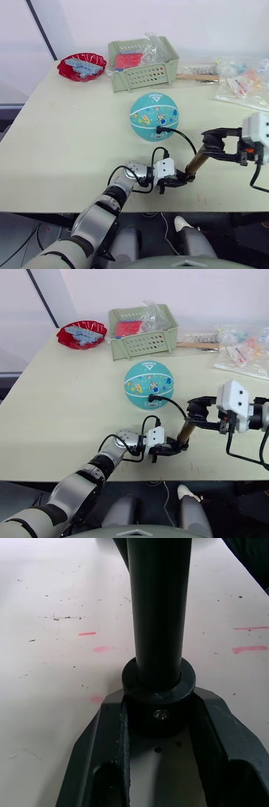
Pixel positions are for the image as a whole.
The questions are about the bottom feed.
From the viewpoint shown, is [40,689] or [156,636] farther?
[40,689]

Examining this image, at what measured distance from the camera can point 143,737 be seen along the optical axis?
0.306 ft

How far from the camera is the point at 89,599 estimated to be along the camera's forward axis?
175mm

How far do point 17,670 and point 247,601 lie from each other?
0.553 ft

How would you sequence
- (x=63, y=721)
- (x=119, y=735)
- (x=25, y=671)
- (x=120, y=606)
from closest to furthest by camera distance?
(x=119, y=735), (x=63, y=721), (x=25, y=671), (x=120, y=606)

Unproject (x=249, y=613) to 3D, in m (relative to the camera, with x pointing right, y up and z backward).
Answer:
(0.082, 0.042, -0.156)

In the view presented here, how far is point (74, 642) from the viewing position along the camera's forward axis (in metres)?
0.139

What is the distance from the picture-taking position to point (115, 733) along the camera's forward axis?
0.065 metres

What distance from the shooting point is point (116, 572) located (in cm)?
20.6

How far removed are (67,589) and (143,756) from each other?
157mm

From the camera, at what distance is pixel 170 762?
0.284 ft

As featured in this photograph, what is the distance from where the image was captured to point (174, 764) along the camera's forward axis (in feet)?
0.283

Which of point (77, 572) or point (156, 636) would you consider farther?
point (77, 572)

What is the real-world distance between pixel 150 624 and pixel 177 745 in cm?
5.4

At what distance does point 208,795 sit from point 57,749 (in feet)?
0.197

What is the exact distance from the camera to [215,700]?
7.5cm

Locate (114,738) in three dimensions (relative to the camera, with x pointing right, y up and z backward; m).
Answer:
(-0.006, -0.019, -0.064)
